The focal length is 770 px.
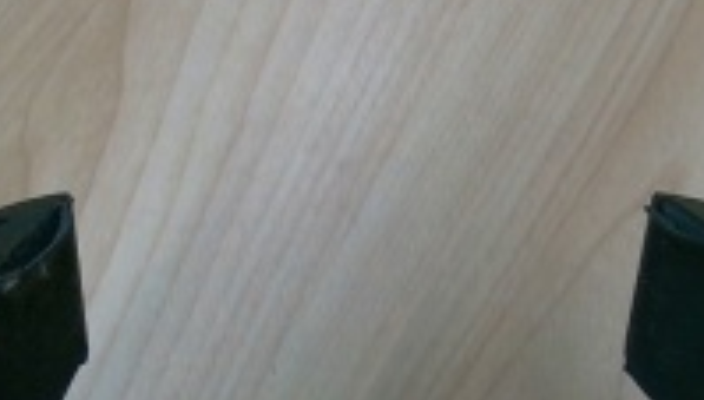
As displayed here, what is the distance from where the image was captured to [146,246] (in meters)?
0.160

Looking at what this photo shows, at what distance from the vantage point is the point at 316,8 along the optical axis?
0.574 feet

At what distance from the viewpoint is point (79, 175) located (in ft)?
0.559

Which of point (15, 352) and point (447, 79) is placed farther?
point (447, 79)

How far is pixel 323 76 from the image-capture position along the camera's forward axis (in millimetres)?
168

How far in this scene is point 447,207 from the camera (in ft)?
0.493

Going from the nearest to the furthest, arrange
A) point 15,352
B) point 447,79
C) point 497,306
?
point 15,352 → point 497,306 → point 447,79

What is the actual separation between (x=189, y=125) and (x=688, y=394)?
0.379ft

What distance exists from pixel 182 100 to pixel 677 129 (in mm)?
102

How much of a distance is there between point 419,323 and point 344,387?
18 millimetres

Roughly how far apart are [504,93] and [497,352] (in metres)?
0.052

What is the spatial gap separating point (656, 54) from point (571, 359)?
62 millimetres

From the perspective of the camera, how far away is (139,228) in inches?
6.38

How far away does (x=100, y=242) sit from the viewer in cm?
16.3

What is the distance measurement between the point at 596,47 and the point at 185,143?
0.285 ft

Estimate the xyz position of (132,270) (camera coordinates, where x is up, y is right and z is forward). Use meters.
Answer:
(-0.015, -0.046, 0.158)

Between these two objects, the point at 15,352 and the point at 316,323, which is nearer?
the point at 15,352

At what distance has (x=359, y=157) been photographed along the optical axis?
158mm

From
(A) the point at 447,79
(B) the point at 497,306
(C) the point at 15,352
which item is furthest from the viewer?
(A) the point at 447,79

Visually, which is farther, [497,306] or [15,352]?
[497,306]

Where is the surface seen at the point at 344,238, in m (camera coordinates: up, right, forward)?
(-0.008, -0.002, 0.152)

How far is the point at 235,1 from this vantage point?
0.181 metres

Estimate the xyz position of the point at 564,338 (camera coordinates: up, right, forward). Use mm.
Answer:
(-24, 37, 136)
